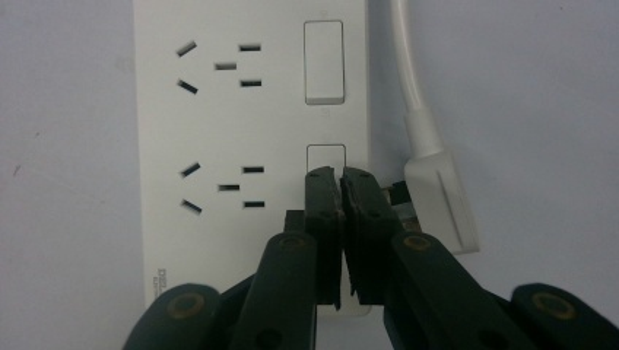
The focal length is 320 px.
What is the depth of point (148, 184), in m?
0.118
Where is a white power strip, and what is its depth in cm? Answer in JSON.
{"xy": [251, 66], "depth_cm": 11.5}
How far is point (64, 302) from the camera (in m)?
0.146
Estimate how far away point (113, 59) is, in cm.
14.1
